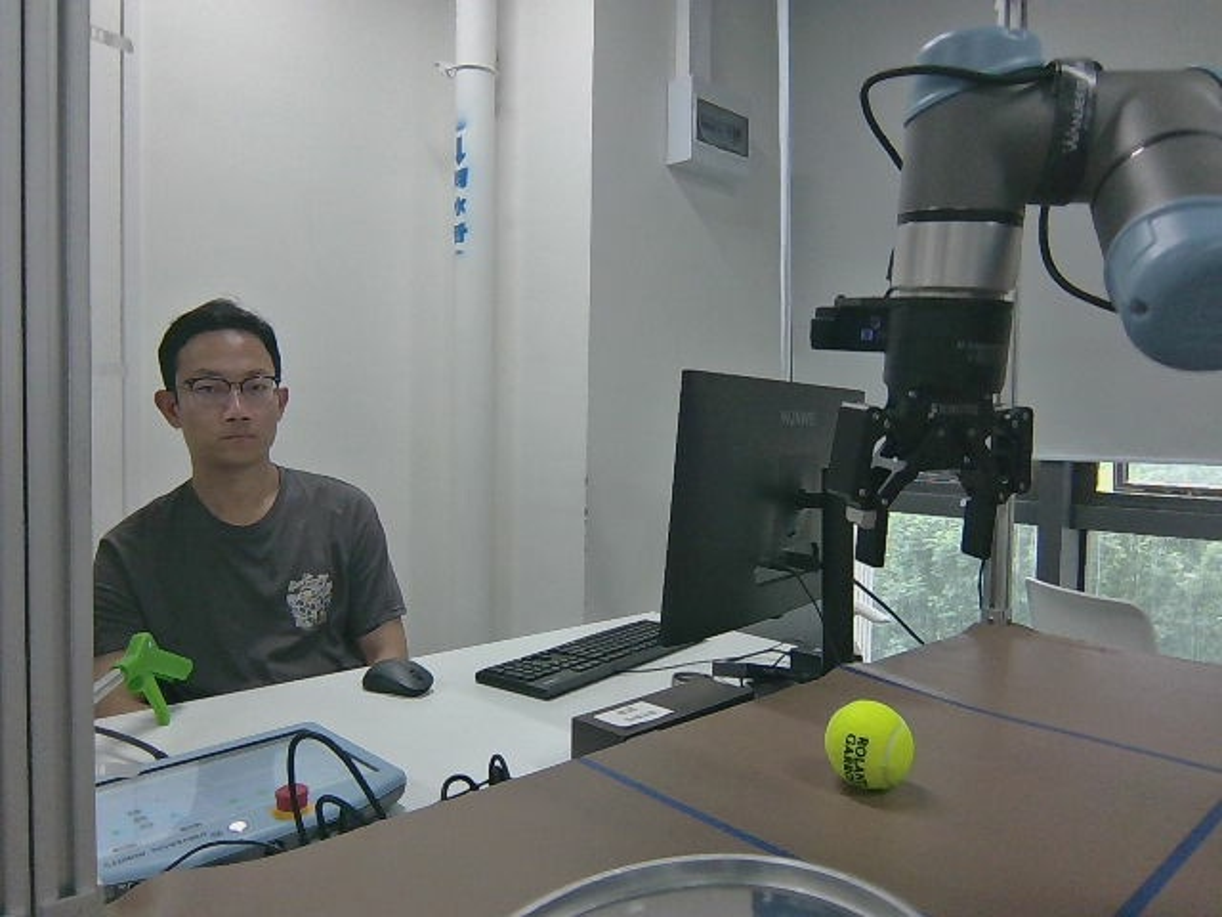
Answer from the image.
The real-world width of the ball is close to 0.067 m.
